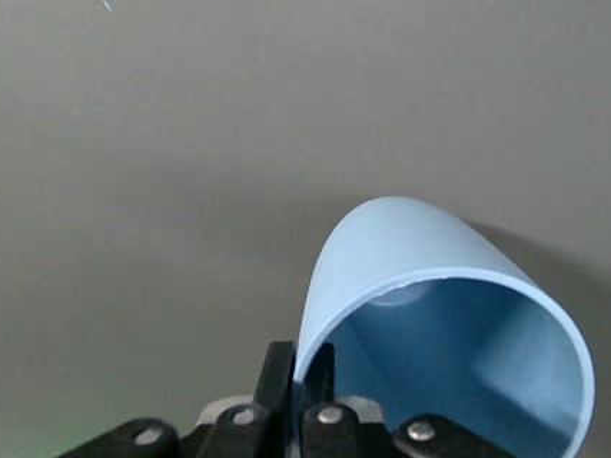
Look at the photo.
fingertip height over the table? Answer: 0.125 meters
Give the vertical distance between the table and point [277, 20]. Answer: 0.000 meters
